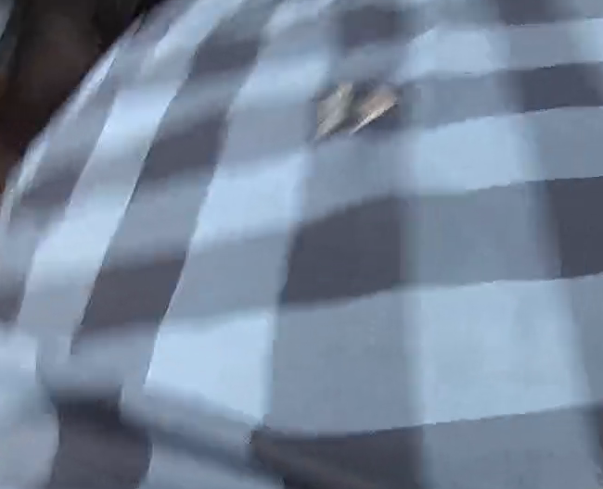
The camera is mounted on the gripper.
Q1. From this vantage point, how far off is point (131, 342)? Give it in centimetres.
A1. 33.9 centimetres

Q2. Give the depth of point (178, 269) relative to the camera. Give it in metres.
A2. 0.374 metres

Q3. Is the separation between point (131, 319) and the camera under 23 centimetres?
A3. no

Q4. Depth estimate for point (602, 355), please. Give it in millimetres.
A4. 239 millimetres

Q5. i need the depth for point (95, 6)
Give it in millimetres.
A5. 1362 millimetres

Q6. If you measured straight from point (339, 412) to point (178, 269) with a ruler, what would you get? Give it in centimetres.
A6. 16.2 centimetres

